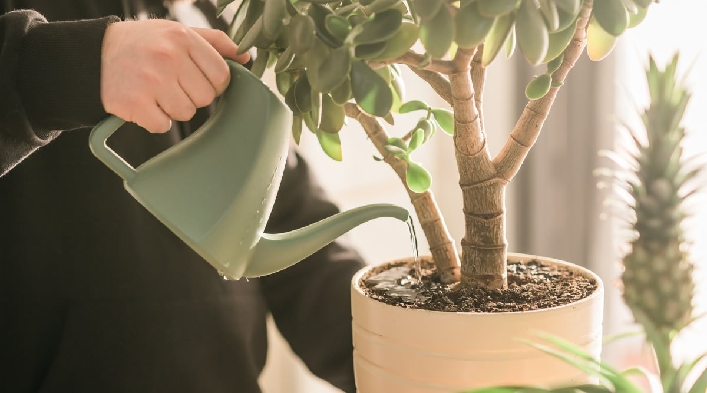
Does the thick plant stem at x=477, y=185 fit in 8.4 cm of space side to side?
Yes

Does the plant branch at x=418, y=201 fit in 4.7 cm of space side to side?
Yes

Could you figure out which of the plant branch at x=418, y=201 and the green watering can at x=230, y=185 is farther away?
I'd go with the plant branch.

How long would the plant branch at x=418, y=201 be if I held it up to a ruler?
19 cm end to end.

